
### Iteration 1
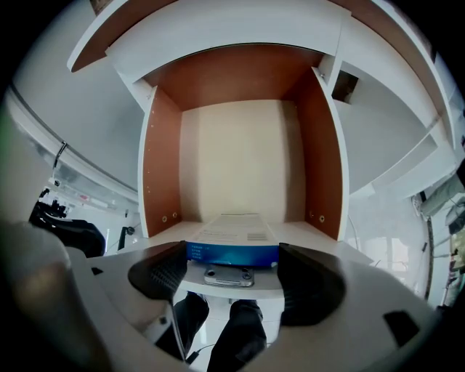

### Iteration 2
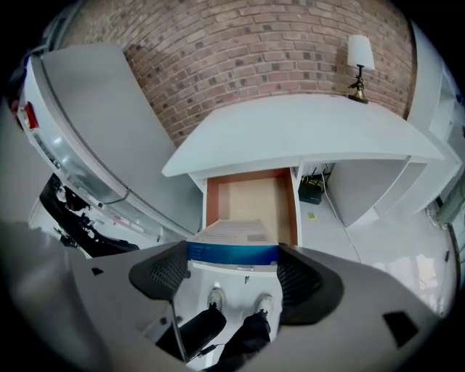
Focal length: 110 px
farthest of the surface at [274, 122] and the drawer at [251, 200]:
the drawer at [251, 200]
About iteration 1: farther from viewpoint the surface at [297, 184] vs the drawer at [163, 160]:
the surface at [297, 184]
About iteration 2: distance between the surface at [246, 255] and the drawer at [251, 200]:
34.8 centimetres
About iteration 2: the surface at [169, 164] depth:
25.0 centimetres
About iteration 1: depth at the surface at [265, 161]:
21.4 centimetres
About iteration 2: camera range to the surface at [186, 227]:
75.9 centimetres
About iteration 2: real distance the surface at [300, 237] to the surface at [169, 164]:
39.0 centimetres
